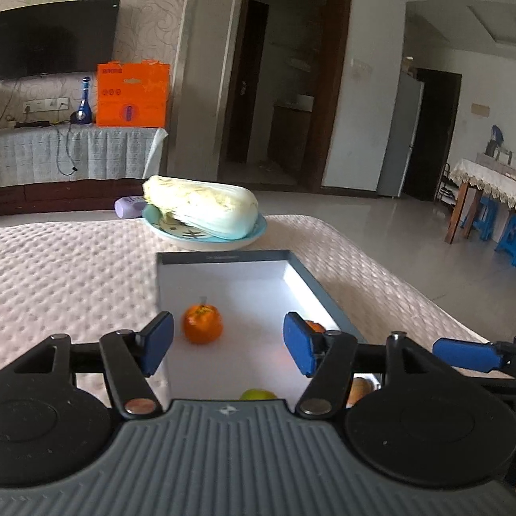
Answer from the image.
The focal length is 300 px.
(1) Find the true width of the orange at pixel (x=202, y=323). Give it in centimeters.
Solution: 3.9cm.
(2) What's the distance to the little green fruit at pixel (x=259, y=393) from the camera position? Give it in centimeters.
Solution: 20.3cm.
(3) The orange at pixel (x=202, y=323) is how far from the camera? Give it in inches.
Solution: 10.4in.
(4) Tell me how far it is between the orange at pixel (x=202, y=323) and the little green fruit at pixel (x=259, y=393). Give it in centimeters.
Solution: 8.7cm.
